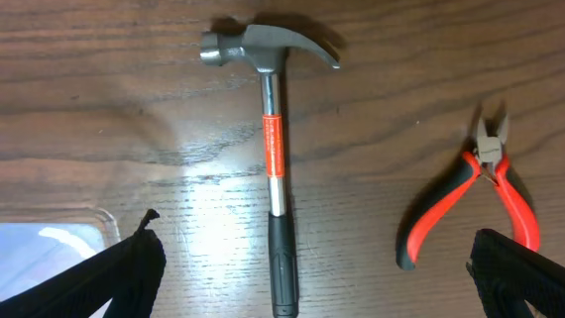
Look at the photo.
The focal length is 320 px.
Question: Is the hammer at (256,47) to the right of the gripper? True or false?
Answer: False

Question: which way do i move the gripper sideways to line up with the pliers at (483,160)?
Answer: right

Question: To get to the pliers at (483,160), what vertical direction in the photo does the hammer at (256,47) need to move in?
Answer: down

